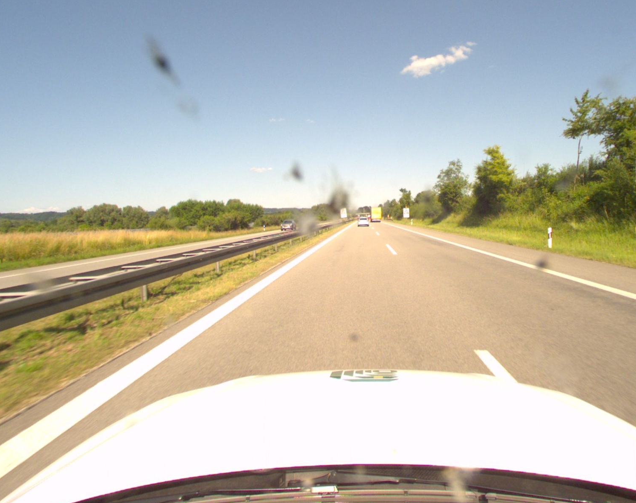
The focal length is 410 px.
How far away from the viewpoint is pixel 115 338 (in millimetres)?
5671

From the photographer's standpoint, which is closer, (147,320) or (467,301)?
(147,320)

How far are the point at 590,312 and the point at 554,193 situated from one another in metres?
24.0

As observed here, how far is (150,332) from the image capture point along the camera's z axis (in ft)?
19.5

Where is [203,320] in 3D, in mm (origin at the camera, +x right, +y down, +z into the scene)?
(-1666, 995, 6488)

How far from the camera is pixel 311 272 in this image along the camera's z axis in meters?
11.4

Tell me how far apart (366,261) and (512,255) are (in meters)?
5.50

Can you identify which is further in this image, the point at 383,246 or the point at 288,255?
the point at 383,246

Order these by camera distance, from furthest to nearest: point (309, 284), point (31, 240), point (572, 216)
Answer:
point (31, 240)
point (572, 216)
point (309, 284)

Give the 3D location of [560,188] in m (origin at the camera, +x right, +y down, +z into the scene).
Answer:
(17.03, -4.30, 26.90)

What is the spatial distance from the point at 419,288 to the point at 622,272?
5634 millimetres

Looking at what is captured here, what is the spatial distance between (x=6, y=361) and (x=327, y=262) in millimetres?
9645

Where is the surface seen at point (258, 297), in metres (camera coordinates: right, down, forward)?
(-1.11, 0.85, 8.27)

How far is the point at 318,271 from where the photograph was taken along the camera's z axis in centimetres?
1179

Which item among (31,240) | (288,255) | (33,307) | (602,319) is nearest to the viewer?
(33,307)

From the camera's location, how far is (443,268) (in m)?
11.7

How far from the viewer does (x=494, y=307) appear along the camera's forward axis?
6.55 metres

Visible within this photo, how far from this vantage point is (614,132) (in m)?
22.1

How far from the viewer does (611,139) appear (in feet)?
72.6

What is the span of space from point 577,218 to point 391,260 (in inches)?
531

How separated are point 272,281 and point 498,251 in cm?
1024

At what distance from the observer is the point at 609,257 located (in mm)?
12212

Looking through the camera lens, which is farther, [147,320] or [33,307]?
[147,320]
